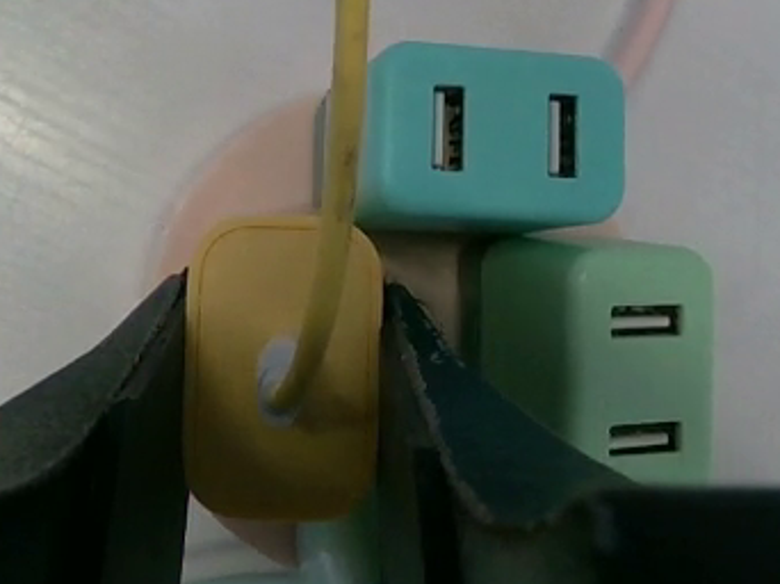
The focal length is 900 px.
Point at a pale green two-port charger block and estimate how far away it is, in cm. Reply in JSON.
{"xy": [591, 331], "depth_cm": 14.3}
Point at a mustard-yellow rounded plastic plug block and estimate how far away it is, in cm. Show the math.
Position in the image: (263, 464)
Edges: (277, 518), (287, 217)
Span in pixels = √((287 - 277)² + (518 - 217)²) = 301 px
True span ≈ 4.2 cm
Distance from the camera = focal length × true span / span in pixels = 900 × 4.2 / 301 = 12.6 cm
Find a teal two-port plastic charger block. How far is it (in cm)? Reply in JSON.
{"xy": [484, 138], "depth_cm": 14.2}
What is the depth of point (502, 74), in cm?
14.3
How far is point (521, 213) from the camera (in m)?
0.14
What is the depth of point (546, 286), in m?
0.15
